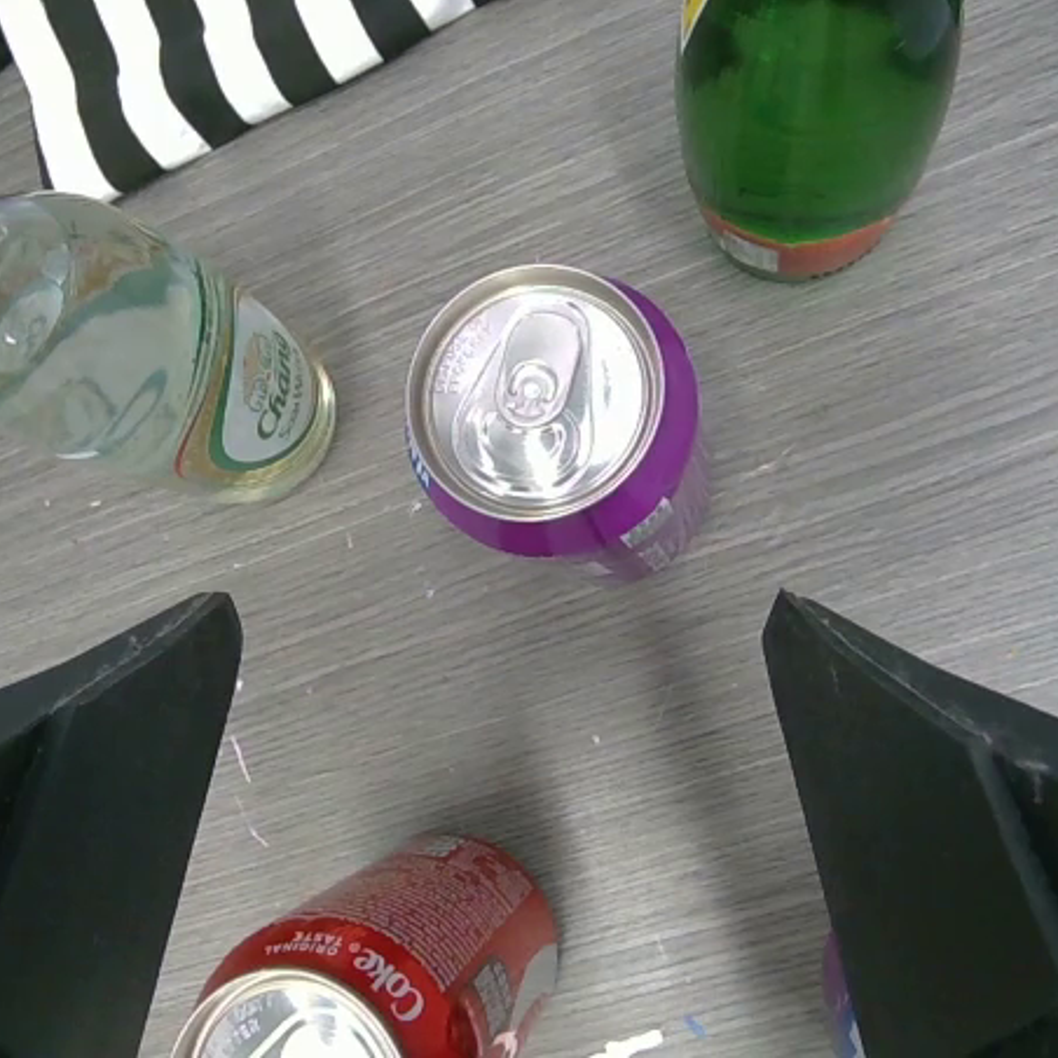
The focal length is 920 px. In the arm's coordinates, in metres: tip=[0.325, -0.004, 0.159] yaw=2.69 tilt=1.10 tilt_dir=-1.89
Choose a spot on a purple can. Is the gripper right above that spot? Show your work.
Purple can: pixel (553, 401)
Spot straight below the gripper: (617, 657)
Error right in the image ≈ 0.003 m
Error up in the image ≈ 0.046 m
Image right, in the arm's axes = (cos(yaw), sin(yaw)) = (cos(2.69), sin(2.69)) = (-0.900, 0.436)
Image up, in the arm's axes = (-sin(yaw), cos(yaw)) = (-0.436, -0.900)
Move = error right × image right + error up × image up = 0.003 × (-0.900, 0.436) + 0.046 × (-0.436, -0.900) = (-0.023, -0.040) m
Goal = tip + move = (0.325, -0.004) + (-0.023, -0.040) = (0.302, -0.044) m
Length of the move = √((-0.023)² + (-0.040)²) = 0.046 m
Lined up (within 0.02 m)? 0.046 ≥ 0.02, so no
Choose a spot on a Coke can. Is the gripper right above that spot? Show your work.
Coke can: pixel (422, 958)
Spot straight below the gripper: (617, 657)
Error right in the image ≈ -0.030 m
Error up in the image ≈ -0.066 m
Image right, in the arm's axes = (cos(yaw), sin(yaw)) = (cos(2.69), sin(2.69)) = (-0.900, 0.436)
Image up, in the arm's axes = (-sin(yaw), cos(yaw)) = (-0.436, -0.900)
Move = error right × image right + error up × image up = -0.030 × (-0.900, 0.436) + (-0.066) × (-0.436, -0.900) = (0.056, 0.046) m
Goal = tip + move = (0.325, -0.004) + (0.056, 0.046) = (0.381, 0.042) m
Length of the move = √(0.056² + 0.046²) = 0.072 m
Lined up (within 0.02 m)? 0.072 ≥ 0.02, so no
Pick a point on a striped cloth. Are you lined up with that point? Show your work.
Striped cloth: pixel (157, 45)
Spot straight below the gripper: (617, 657)
Error right in the image ≈ -0.168 m
Error up in the image ≈ 0.233 m
Image right, in the arm's axes = (cos(yaw), sin(yaw)) = (cos(2.69), sin(2.69)) = (-0.900, 0.436)
Image up, in the arm's axes = (-sin(yaw), cos(yaw)) = (-0.436, -0.900)
Move = error right × image right + error up × image up = -0.168 × (-0.900, 0.436) + 0.233 × (-0.436, -0.900) = (0.050, -0.283) m
Goal = tip + move = (0.325, -0.004) + (0.050, -0.283) = (0.375, -0.287) m
Length of the move = √(0.050² + (-0.283)²) = 0.287 m
Lined up (within 0.02 m)? 0.287 ≥ 0.02, so no
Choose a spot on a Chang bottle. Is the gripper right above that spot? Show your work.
Chang bottle: pixel (69, 326)
Spot straight below the gripper: (617, 657)
Error right in the image ≈ -0.104 m
Error up in the image ≈ 0.067 m
Image right, in the arm's axes = (cos(yaw), sin(yaw)) = (cos(2.69), sin(2.69)) = (-0.900, 0.436)
Image up, in the arm's axes = (-sin(yaw), cos(yaw)) = (-0.436, -0.900)
Move = error right × image right + error up × image up = -0.104 × (-0.900, 0.436) + 0.067 × (-0.436, -0.900) = (0.064, -0.106) m
Goal = tip + move = (0.325, -0.004) + (0.064, -0.106) = (0.389, -0.110) m
Length of the move = √(0.064² + (-0.106)²) = 0.124 m
Lined up (within 0.02 m)? 0.124 ≥ 0.02, so no
